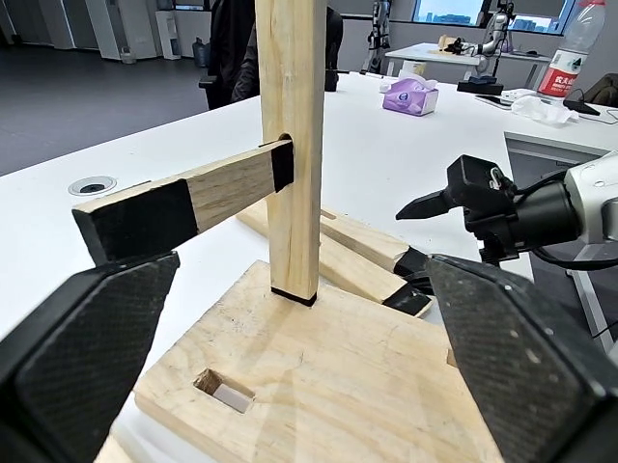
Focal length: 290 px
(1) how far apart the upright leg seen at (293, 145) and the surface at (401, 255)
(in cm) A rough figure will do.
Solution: 18cm
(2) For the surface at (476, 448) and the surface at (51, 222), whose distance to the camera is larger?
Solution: the surface at (51, 222)
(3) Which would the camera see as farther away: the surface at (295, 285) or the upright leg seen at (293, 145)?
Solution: the surface at (295, 285)
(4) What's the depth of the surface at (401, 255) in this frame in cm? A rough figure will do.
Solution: 30cm
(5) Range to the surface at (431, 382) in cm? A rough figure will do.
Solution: 18cm
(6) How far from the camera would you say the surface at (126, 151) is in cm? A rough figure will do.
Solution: 51cm
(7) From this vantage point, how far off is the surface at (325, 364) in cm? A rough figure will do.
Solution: 19cm
